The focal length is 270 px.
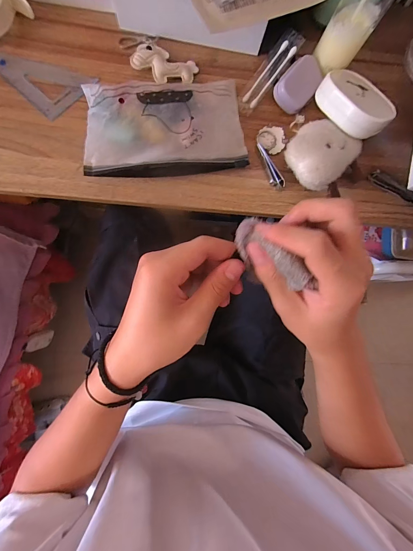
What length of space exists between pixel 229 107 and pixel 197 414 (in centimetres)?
40.9

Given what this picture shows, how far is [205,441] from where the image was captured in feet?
1.138

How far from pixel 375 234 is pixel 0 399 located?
851 mm

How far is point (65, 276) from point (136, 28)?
27.05 inches

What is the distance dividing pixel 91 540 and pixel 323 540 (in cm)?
18.5

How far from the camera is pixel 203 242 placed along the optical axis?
198 mm

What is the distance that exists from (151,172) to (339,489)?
0.368 m

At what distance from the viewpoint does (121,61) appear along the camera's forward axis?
1.015 ft

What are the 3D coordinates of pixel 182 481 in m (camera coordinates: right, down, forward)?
(-0.025, 0.219, 0.287)

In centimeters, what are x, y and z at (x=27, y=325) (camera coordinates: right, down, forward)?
(-45.0, 12.6, 68.3)

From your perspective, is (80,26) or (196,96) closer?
(196,96)

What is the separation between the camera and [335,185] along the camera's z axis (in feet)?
0.948

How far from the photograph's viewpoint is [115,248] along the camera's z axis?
1.545 feet

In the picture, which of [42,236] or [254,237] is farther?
[42,236]

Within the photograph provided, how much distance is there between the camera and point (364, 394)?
10.51 inches

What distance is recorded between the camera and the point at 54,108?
29.6 centimetres

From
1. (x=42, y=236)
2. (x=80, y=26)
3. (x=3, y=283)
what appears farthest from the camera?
(x=42, y=236)

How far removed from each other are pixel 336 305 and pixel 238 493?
232 mm

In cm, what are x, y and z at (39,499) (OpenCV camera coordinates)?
(-16.0, 21.5, 26.0)

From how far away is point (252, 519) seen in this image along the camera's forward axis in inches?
9.93

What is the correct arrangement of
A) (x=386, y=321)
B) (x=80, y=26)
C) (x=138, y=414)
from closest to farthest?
1. (x=80, y=26)
2. (x=138, y=414)
3. (x=386, y=321)

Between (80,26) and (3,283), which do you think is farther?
(3,283)

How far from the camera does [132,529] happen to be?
0.223 meters
